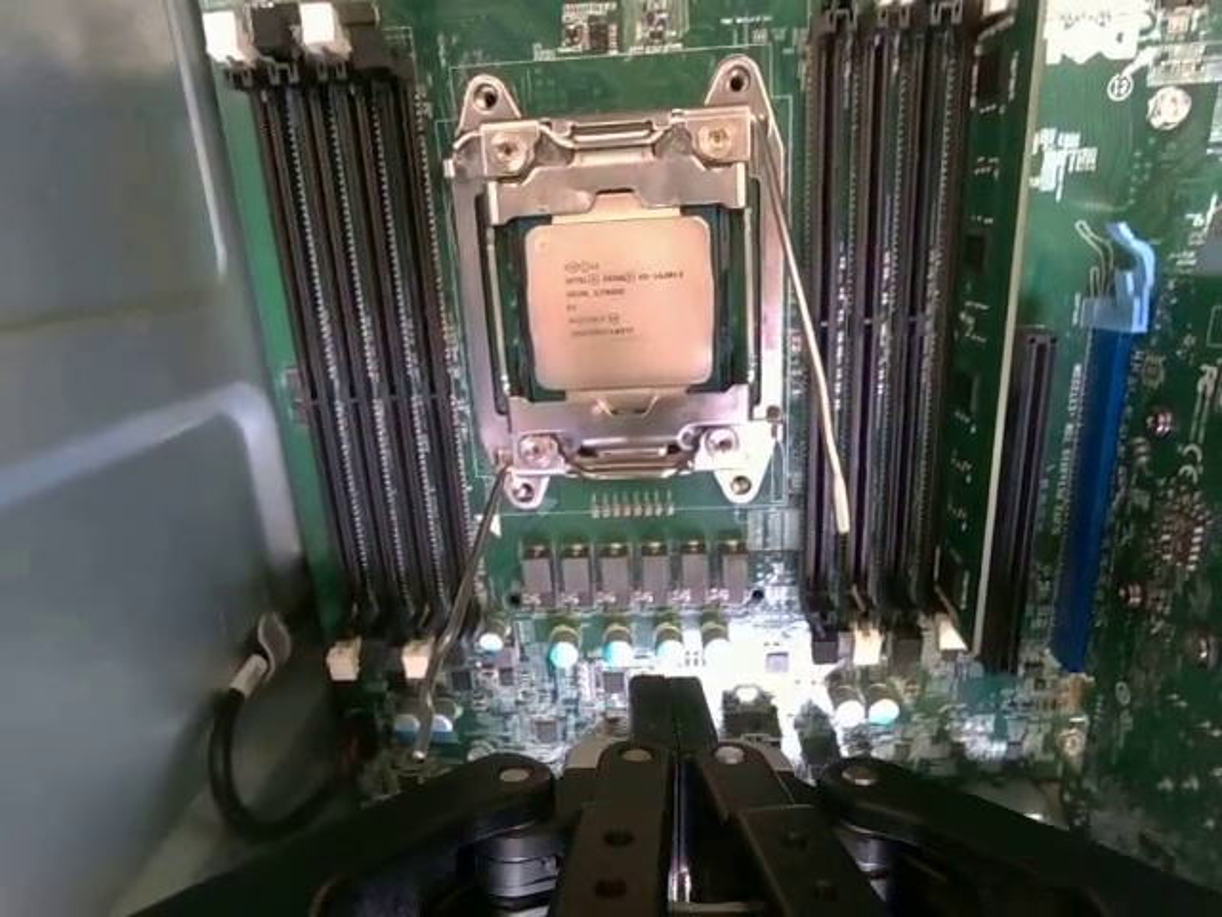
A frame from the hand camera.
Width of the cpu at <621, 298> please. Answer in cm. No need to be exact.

approx. 4 cm

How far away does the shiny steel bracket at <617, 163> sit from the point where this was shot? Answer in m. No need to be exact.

approx. 0.17 m

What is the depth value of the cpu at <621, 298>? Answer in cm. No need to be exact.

approx. 17 cm

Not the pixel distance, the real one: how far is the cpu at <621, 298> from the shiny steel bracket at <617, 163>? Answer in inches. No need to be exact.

approx. 1 in

